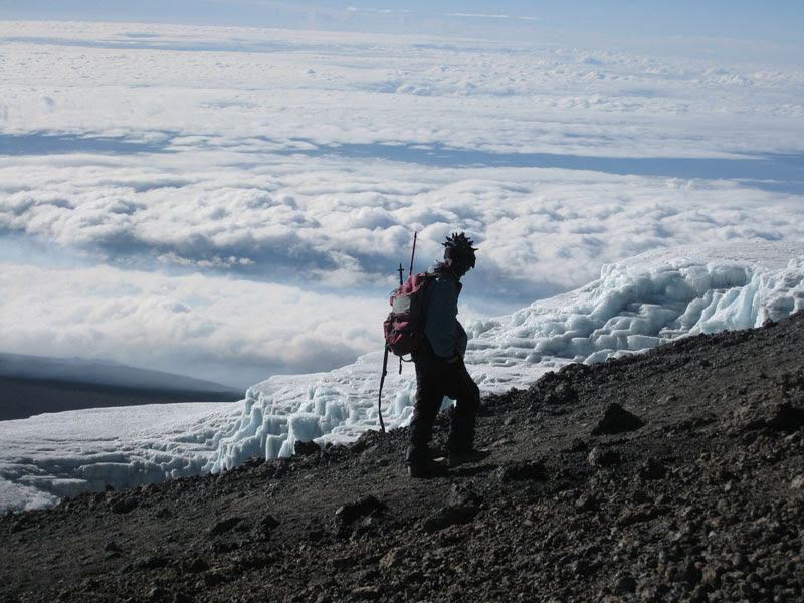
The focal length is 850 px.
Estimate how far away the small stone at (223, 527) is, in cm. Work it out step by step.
Edges: (208, 533), (242, 518)
Actual size ≈ 32.9 cm
Size in pixels = √((242 - 208)² + (533 - 518)²) = 37 px
Depth = focal length · actual size / size in pixels = 850 · 32.9 / 37 = 755.8 cm
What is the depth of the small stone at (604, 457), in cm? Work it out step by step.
Edges: (588, 454), (620, 460)
Actual size ≈ 25.5 cm
Size in pixels = √((620 - 588)² + (460 - 454)²) = 33 px
Depth = focal length · actual size / size in pixels = 850 · 25.5 / 33 = 656.8 cm
